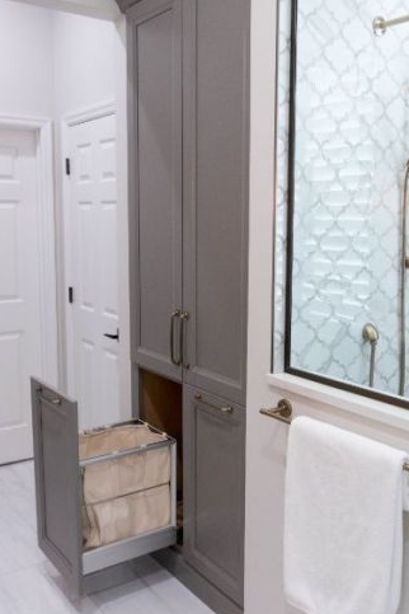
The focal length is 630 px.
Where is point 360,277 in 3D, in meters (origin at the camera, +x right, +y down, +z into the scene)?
(0.54, -0.10, 2.16)

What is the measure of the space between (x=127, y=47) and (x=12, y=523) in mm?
2257

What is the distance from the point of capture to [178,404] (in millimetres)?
2866

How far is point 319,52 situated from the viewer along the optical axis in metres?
1.93

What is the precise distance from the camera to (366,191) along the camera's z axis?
216 cm

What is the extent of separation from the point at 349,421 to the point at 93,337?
2.13 metres

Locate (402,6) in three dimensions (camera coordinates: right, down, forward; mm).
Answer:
(685, -1040, 2147)

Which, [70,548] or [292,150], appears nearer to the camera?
[292,150]

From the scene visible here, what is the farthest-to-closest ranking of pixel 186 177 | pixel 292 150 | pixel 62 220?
pixel 62 220 > pixel 186 177 > pixel 292 150

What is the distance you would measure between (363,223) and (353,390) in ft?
2.36

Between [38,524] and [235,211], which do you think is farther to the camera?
[38,524]

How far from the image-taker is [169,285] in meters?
2.46

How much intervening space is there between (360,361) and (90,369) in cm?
192

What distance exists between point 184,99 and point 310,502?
56.8 inches

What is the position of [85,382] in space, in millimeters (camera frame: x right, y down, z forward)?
(-688, 434, 3664)

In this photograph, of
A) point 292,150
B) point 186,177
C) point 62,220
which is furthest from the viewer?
point 62,220

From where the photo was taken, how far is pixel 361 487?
1512 mm

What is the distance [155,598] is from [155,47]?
2.14 m

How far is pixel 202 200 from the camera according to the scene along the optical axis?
2214 mm

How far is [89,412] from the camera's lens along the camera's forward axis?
3627 millimetres

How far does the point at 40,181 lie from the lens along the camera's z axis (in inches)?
145

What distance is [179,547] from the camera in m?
2.59

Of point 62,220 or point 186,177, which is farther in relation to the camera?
point 62,220
